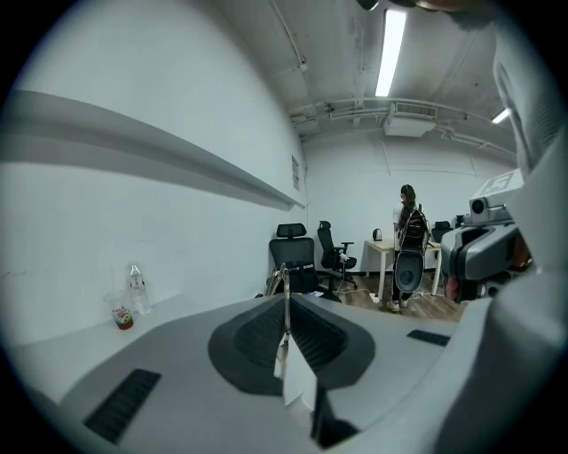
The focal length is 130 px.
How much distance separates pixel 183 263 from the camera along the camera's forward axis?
58.6 cm

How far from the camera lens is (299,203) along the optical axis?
2308mm

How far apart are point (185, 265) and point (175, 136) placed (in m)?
0.614

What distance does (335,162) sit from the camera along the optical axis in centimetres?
254.2

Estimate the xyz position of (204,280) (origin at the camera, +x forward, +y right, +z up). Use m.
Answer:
(0.704, -0.466, -0.317)

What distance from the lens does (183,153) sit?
532mm

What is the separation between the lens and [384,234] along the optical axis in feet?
7.394

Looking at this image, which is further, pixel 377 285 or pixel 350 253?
pixel 350 253

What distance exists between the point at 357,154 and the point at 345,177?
1.883 ft

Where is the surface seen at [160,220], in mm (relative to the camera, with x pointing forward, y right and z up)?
(482, -555, 34)

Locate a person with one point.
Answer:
(407, 200)

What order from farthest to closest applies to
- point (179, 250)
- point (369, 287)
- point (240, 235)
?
1. point (369, 287)
2. point (240, 235)
3. point (179, 250)

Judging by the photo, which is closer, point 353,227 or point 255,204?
point 255,204

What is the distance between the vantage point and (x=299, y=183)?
92.17 inches

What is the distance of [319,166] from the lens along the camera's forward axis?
8.752ft

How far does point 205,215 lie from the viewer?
2.407 ft

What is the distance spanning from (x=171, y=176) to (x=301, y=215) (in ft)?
7.332

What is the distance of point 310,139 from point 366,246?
8.576 feet
